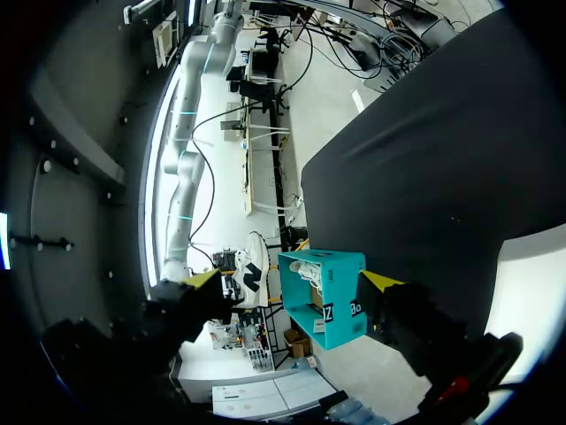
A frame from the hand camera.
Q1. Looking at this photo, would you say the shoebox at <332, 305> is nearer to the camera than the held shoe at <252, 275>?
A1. Yep.

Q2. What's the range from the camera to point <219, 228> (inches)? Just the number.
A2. 121.6

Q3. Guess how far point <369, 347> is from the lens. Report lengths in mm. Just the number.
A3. 1349

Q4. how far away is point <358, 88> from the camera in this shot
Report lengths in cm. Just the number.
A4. 135.1

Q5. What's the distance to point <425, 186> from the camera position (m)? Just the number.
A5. 0.315

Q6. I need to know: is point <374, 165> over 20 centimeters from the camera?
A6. Yep.

